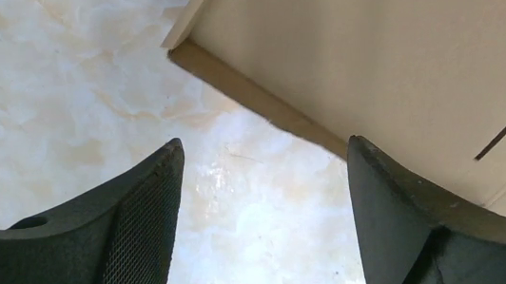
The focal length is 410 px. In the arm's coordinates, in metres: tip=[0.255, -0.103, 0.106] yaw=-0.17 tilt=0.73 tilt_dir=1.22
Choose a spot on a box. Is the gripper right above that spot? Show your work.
Box: pixel (397, 19)
Where the gripper would land: (244, 106)
Offset right in the picture ≈ 0.091 m
Offset up in the picture ≈ 0.049 m
Picture right, in the arm's axes = (cos(yaw), sin(yaw)) = (cos(-0.17), sin(-0.17)) = (0.986, -0.169)
Picture up, in the arm's axes = (-sin(yaw), cos(yaw)) = (0.169, 0.986)
Move = offset right * picture right + offset up * picture up = 0.091 * (0.986, -0.169) + 0.049 * (0.169, 0.986) = (0.098, 0.033) m
New position = tip + move = (0.255, -0.103) + (0.098, 0.033) = (0.353, -0.070) m
Length of the move = sqrt(0.098^2 + 0.033^2) = 0.103 m
Lined up (within 0.02 m)? 0.103 >= 0.02, so no
